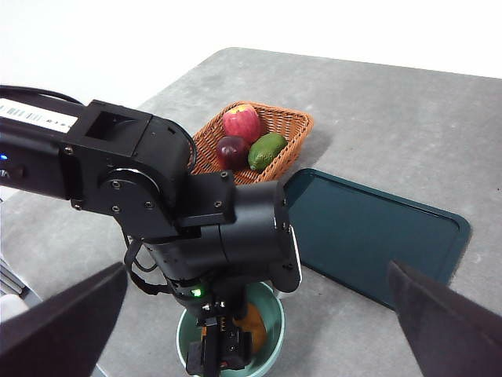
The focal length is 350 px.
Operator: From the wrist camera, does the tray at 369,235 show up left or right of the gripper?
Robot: Right
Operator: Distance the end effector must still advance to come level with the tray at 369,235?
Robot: 32 centimeters
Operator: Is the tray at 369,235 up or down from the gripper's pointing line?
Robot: Down
